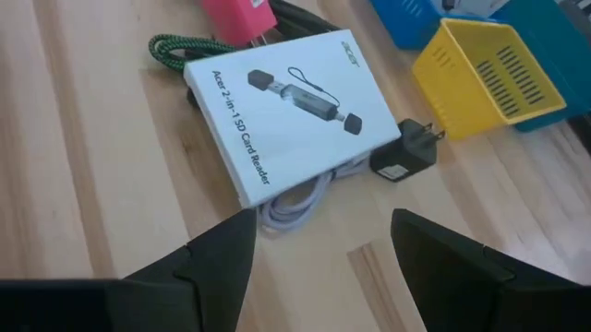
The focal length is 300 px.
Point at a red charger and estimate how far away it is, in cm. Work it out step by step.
Location: (243, 17)
Edges: (213, 23), (276, 23)
Size in pixels = 276 − 213 = 63 px
Physical size ≈ 4.4 cm
Depth = focal length × physical size ÷ size in pixels = 300 × 4.4 ÷ 63 = 21.0 cm
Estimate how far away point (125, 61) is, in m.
0.185
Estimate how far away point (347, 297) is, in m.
0.188
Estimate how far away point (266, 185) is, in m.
0.161
